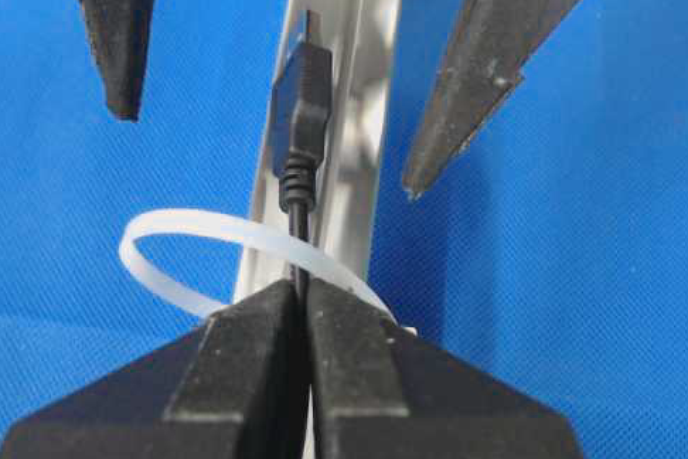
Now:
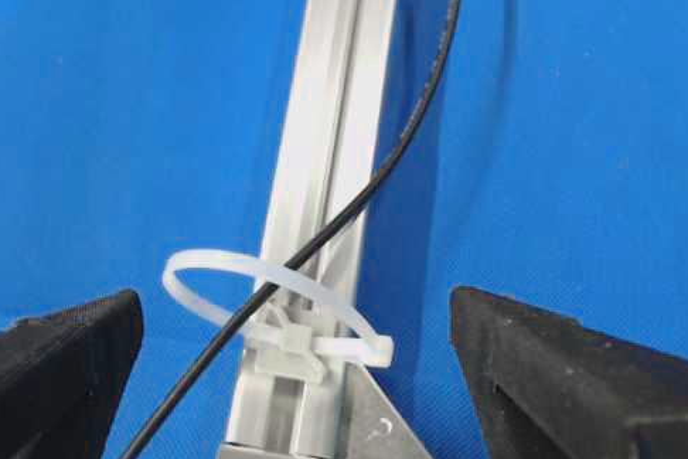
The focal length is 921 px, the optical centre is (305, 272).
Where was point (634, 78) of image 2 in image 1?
[686, 25]
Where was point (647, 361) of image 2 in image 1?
on the gripper
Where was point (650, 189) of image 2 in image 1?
out of view
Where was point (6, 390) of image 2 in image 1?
on the gripper
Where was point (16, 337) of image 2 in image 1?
on the gripper
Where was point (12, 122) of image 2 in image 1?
out of view
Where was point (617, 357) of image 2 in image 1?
on the gripper
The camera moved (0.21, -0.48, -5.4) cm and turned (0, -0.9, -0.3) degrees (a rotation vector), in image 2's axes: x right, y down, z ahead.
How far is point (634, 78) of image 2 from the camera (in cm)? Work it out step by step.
Match in image 1: (686, 25)
Lens distortion: small
Corrected for the turn = (686, 25) rotated by (0, 0.9, 0.3) degrees = (704, 25)
Shift in x = 704 - 634 = 70 px
Pixels from centre = 704 - 305 = 399 px
Depth = (focal length · move right - pixels from centre · move ahead) / shift = (921 · 0.21 - 399 · (-5.4)) / 70 = (193.41 - (-2154.6)) / 70 = 2348.01 / 70 = 33.5 cm
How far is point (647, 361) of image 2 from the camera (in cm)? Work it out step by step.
Match in image 1: it moves with the camera, so can't triangulate
Depth by eye ≈ 10.2 cm
